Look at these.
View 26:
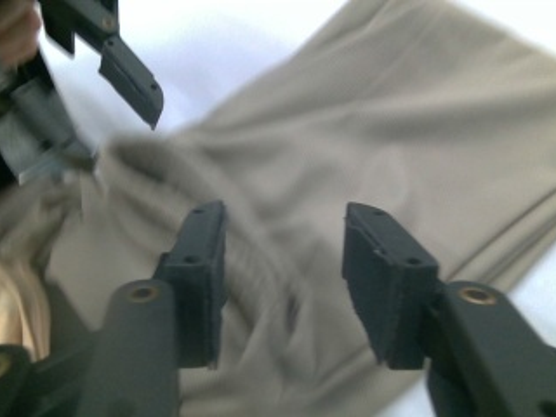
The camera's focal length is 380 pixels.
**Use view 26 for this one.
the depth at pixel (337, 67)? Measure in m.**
0.243

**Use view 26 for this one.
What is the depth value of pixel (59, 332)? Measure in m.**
0.246

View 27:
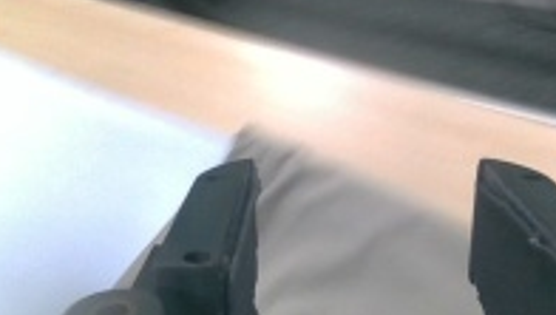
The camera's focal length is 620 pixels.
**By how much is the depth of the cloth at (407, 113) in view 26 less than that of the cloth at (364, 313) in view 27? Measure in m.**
0.041

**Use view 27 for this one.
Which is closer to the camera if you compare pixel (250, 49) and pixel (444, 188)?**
pixel (444, 188)

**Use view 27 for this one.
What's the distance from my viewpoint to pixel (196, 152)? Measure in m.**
0.344

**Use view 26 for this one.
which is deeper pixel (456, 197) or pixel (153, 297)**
pixel (456, 197)

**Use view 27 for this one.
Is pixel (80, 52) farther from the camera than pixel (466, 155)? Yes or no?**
yes

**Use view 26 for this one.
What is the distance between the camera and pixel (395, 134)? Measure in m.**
0.214

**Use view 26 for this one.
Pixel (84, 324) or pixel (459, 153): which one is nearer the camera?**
pixel (459, 153)

